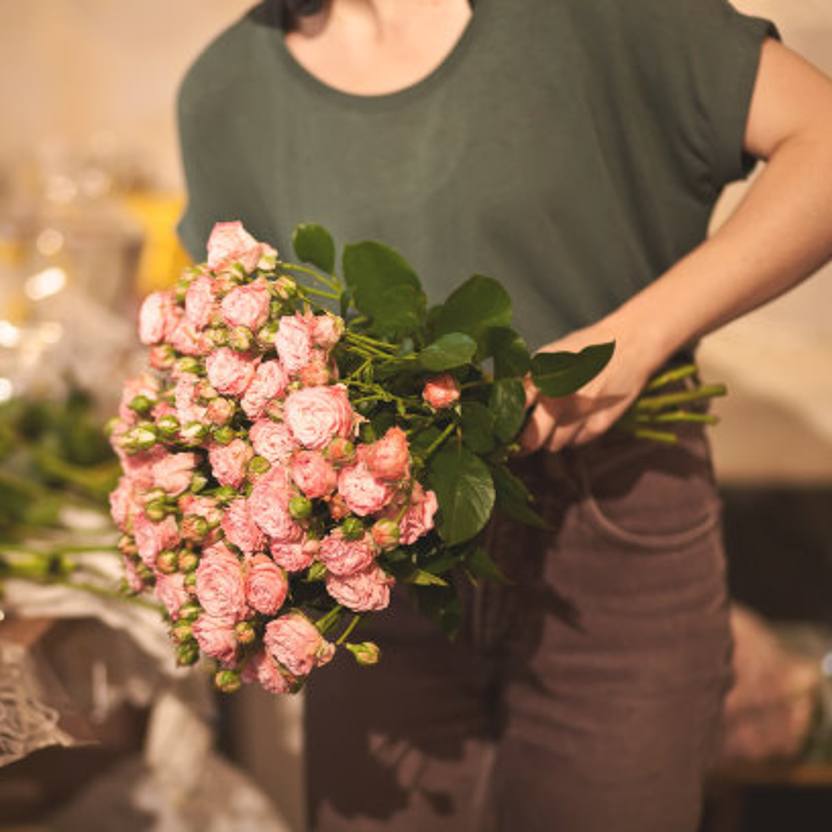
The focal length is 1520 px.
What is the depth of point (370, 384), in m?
0.98
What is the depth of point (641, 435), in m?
1.12
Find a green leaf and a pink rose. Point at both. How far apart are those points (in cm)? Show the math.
Green leaf: at (461, 492), depth ≈ 96.8 cm
Pink rose: at (221, 584), depth ≈ 93.4 cm
Offset in the image plane ≈ 16.1 cm
Depth offset = 96.8 − 93.4 = 3.4 cm
Straight-line distance = √(offset in the image plane² + depth offset²) = √(16.1² + 3.4²) = 16.5 cm
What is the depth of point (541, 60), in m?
1.10
